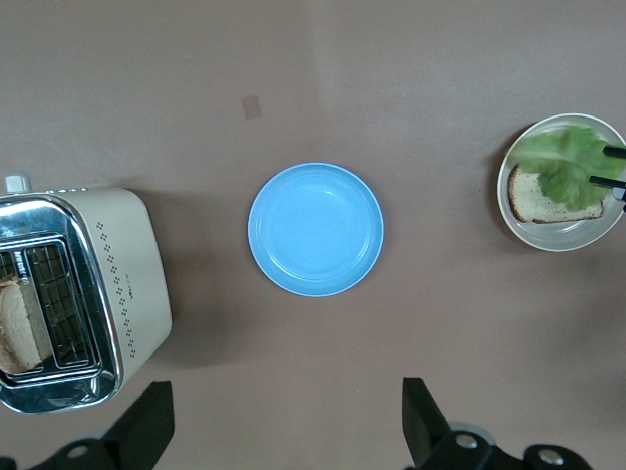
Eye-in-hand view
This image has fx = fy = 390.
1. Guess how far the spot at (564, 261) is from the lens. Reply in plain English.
Measured from the camera, the spot at (564, 261) is 60.2 cm away.
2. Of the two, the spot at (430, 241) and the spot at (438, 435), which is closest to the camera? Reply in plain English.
Comparing the spot at (430, 241) and the spot at (438, 435), the smaller distance from the camera belongs to the spot at (438, 435).
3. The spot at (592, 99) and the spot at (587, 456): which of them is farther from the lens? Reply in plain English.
Measured from the camera, the farther of the spot at (592, 99) and the spot at (587, 456) is the spot at (587, 456).
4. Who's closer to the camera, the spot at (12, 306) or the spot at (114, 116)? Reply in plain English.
Between the spot at (12, 306) and the spot at (114, 116), the one closer to the camera is the spot at (12, 306).
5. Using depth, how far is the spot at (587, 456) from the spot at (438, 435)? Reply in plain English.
Straight-line distance, the spot at (587, 456) to the spot at (438, 435): 76.6 cm.
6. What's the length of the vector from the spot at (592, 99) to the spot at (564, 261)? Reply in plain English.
In the real scene, the spot at (592, 99) and the spot at (564, 261) are separated by 24.3 cm, point to point.
